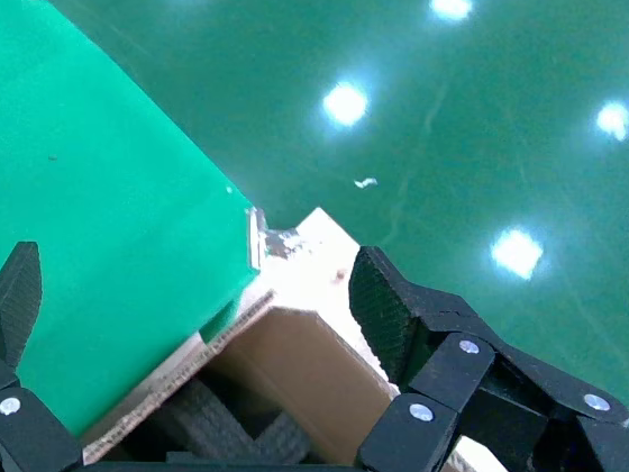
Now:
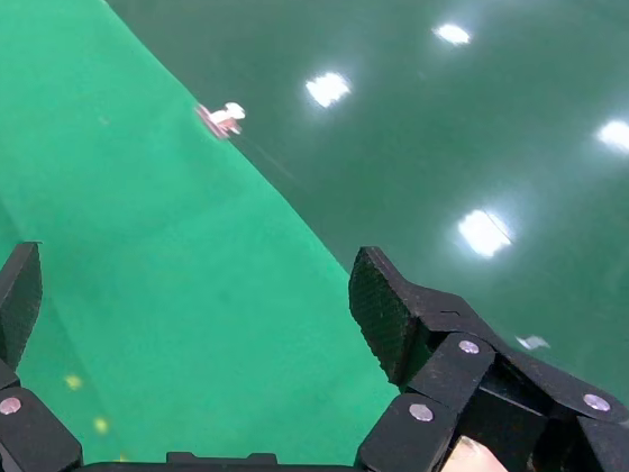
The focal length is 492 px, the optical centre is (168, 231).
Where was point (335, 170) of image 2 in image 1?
[153, 22]
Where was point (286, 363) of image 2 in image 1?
[114, 212]
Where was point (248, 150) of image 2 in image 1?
[67, 6]
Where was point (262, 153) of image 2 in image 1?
[78, 9]
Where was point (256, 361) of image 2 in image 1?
[84, 214]
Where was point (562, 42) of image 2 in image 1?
out of view
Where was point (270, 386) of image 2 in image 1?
[99, 235]
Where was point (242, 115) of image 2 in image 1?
out of view
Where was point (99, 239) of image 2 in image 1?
out of view
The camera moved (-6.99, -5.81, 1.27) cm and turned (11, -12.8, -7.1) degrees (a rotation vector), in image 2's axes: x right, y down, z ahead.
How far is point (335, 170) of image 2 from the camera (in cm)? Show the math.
Match in image 1: (153, 22)
Lens distortion: small
Without the rotation = (153, 22) rotated by (-11, 12.8, 7.1) degrees = (281, 129)
Shift in x = 281 - 335 = -54 px
Pixels from centre = 281 - 168 = 113 px
Depth = (focal length * move right - pixels from centre * move ahead) / shift = (492 * (-6.99) - 113 * 1.27) / (-54) = (-3439.08 - 143.51) / (-54) = -3582.59 / (-54) = 66.3 cm
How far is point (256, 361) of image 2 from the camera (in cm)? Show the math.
Match in image 1: (84, 214)
Lens distortion: small
Without the rotation = (84, 214) rotated by (-11, 12.8, 7.1) degrees = (191, 305)
Shift in x = 191 - 256 = -65 px
Pixels from centre = 191 - 168 = 23 px
Depth = (focal length * move right - pixels from centre * move ahead) / shift = (492 * (-6.99) - 23 * 1.27) / (-65) = (-3439.08 - 29.21) / (-65) = -3468.29 / (-65) = 53.4 cm
